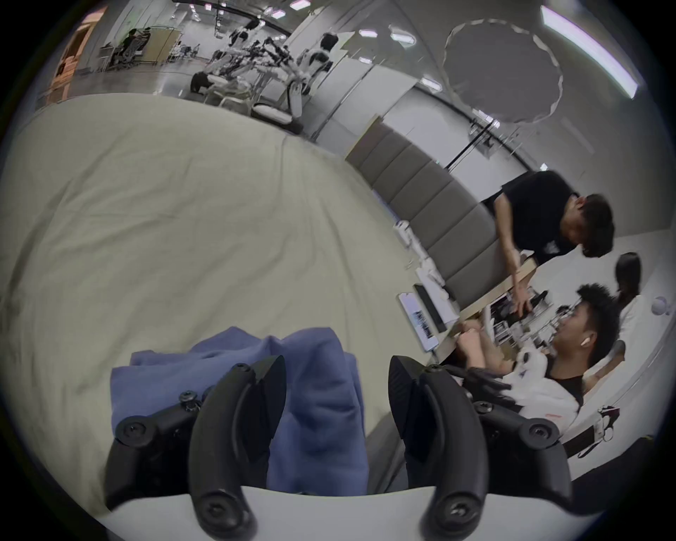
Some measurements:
<question>Is the spot at (x=211, y=239) nearer than 0.6 meters to the camera or not?
[a] Yes [b] No</question>
<answer>a</answer>
<question>Which is the more faraway one, the spot at (x=346, y=133) or the bed at pixel (x=380, y=310)?
[a] the spot at (x=346, y=133) [b] the bed at pixel (x=380, y=310)</question>
<answer>a</answer>
<question>Tell me how far into the scene the spot at (x=423, y=331) sits, measured from the camera.
[a] 0.090 meters [b] 0.432 meters [c] 0.041 meters [d] 0.197 meters</question>
<answer>b</answer>
<question>I'm wondering how far the spot at (x=211, y=239) is from the bed at pixel (x=380, y=310).
[a] 0.142 meters [b] 0.212 meters [c] 0.470 meters [d] 0.316 meters</question>
<answer>d</answer>
<question>Which would the camera see as farther away: the spot at (x=477, y=177) or the spot at (x=469, y=294)?
[a] the spot at (x=469, y=294) [b] the spot at (x=477, y=177)</question>
<answer>b</answer>
<question>depth of the spot at (x=221, y=165)
[a] 0.194 meters [b] 0.336 meters</question>
<answer>b</answer>
<question>How far into the scene is the spot at (x=402, y=286), counting from the camera?
[a] 0.510 meters [b] 0.267 meters</question>
<answer>a</answer>
